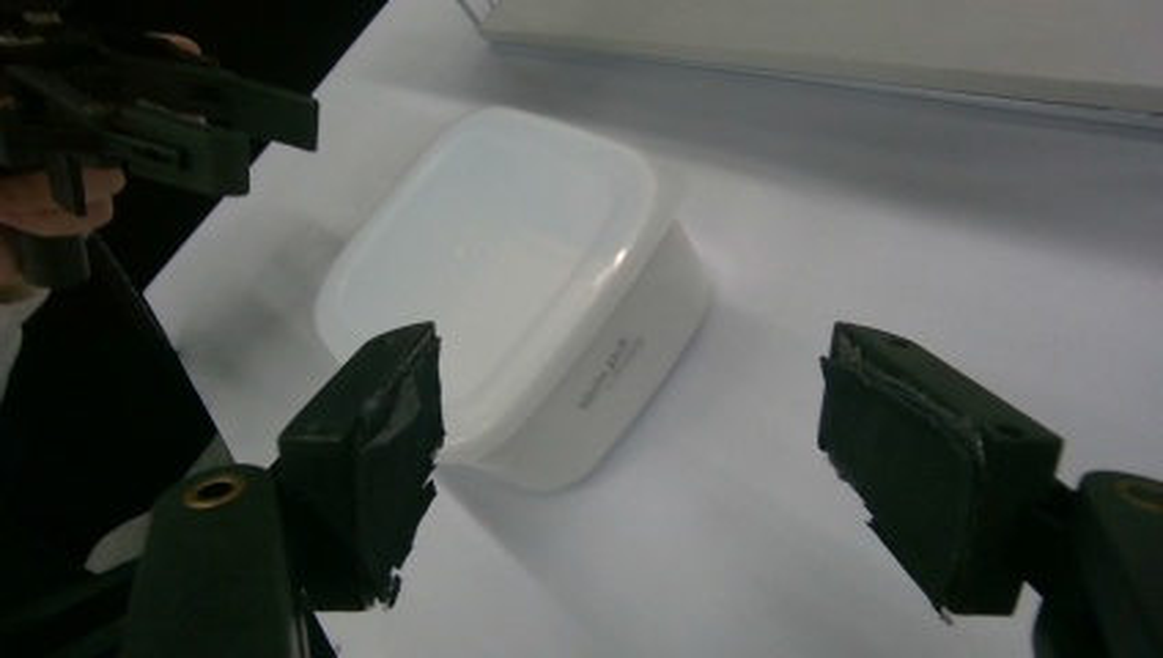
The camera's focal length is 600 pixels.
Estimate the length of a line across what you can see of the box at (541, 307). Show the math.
True size ≈ 13.0 cm
Edges: (395, 187), (649, 396)
Size in pixels = √((649 − 395)² + (396 − 187)²) = 329 px
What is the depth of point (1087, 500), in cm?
6.1
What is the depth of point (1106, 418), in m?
0.149
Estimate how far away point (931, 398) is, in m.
0.074
